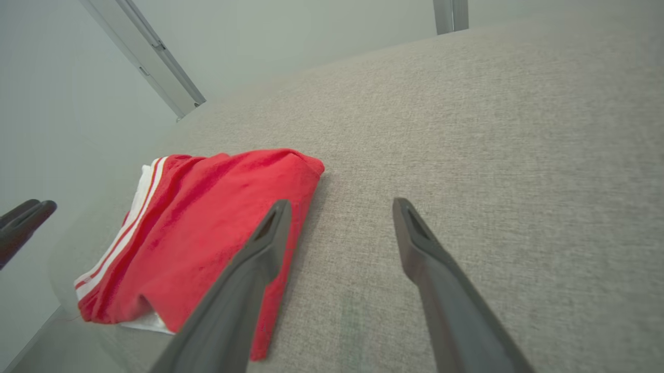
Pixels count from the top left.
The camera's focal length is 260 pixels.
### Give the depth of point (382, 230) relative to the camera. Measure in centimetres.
around 16.2 cm

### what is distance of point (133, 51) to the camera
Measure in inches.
around 32.5 in

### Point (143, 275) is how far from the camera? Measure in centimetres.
around 18.7 cm

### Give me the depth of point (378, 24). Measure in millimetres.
around 592 mm

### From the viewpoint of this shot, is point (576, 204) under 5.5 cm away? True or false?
false

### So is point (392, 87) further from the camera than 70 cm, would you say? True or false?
false

